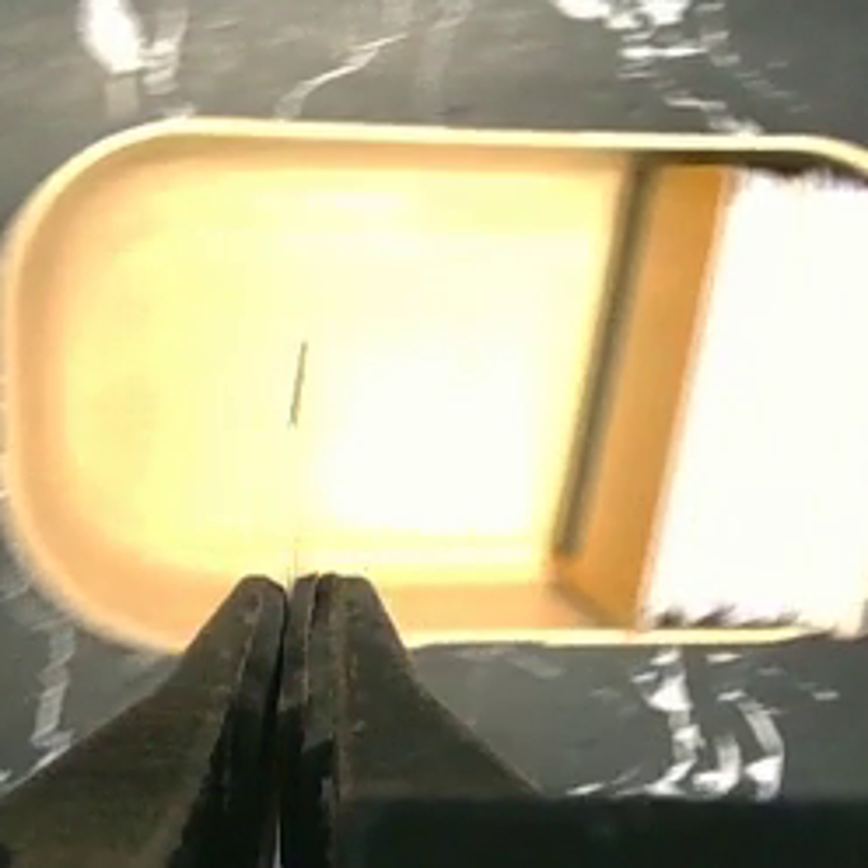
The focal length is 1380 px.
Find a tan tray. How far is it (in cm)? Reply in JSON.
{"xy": [439, 264], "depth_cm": 29.9}
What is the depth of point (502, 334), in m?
0.303
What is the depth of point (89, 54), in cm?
28.7
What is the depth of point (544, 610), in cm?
28.5
